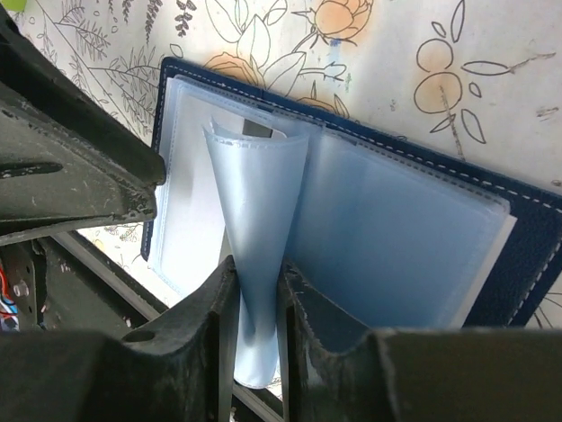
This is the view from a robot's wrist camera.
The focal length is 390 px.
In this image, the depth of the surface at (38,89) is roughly 5.6 inches.
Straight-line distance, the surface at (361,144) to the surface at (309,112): 0.9 inches.
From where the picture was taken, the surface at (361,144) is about 4.8 inches away.
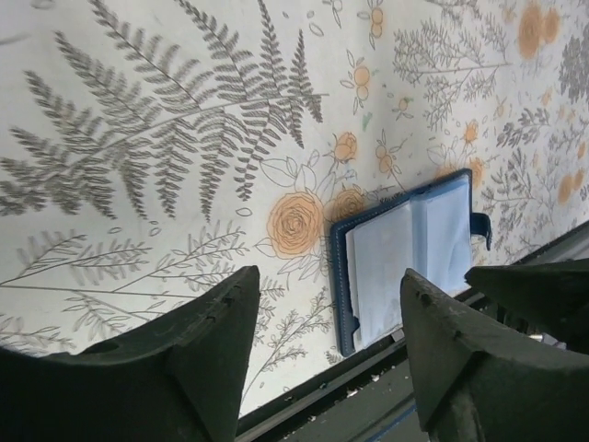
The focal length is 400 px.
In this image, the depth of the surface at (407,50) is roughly 10.1 inches.
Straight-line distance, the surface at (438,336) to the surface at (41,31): 6.6 inches.
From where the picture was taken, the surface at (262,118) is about 8.2 inches away.
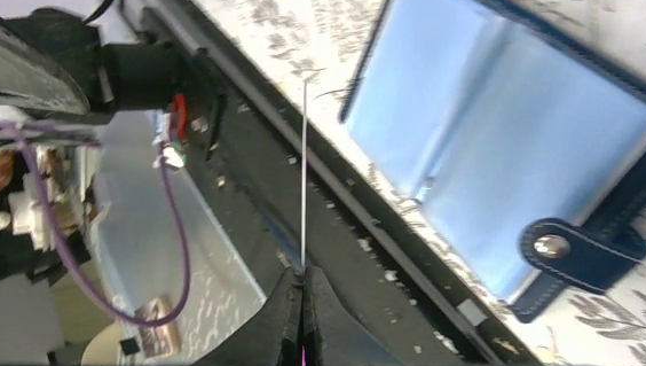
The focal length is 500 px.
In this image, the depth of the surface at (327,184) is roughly 12.9 inches.
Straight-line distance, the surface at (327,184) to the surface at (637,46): 7.5 inches.
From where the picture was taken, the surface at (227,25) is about 16.1 inches away.
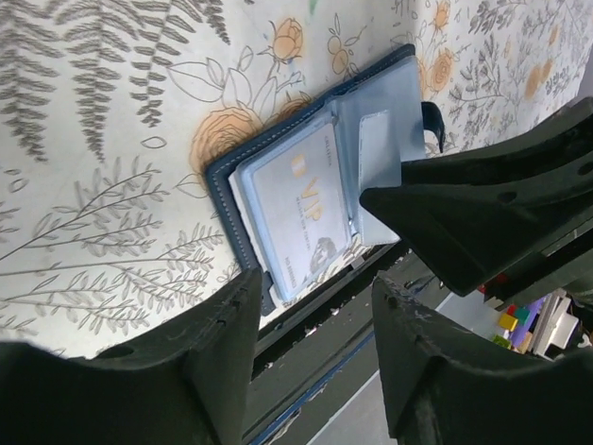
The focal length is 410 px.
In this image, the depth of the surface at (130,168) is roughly 6.1 inches.
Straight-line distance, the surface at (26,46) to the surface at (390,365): 5.4 inches.
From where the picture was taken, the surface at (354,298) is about 12.4 inches away.
